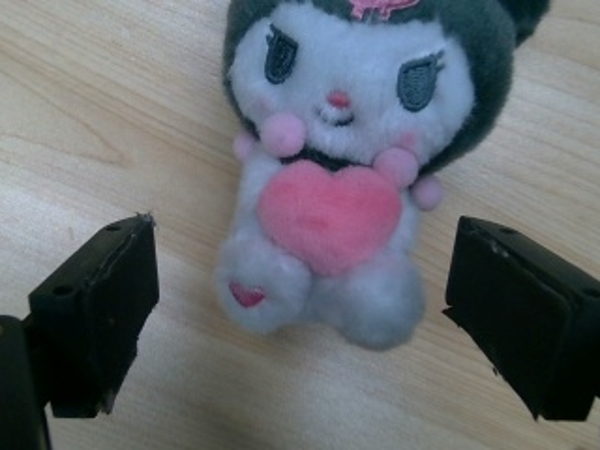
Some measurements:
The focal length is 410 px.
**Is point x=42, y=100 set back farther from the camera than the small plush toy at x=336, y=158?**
yes

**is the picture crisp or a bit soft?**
a bit soft and grainy

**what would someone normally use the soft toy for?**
cuddling, playing or decoration

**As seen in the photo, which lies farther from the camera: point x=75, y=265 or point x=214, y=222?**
point x=214, y=222

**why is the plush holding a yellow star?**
it's actually holding a pink heart, not a yellow star.

